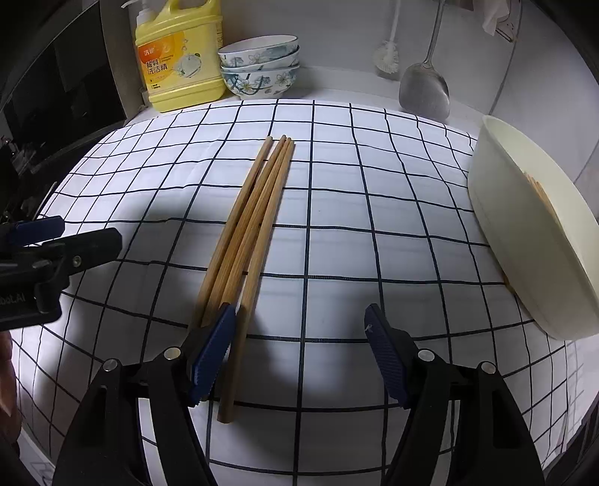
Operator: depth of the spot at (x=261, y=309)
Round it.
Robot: 13 cm.
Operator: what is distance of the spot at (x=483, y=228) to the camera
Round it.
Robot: 16 cm.
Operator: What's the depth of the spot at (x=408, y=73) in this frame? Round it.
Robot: 24 cm.
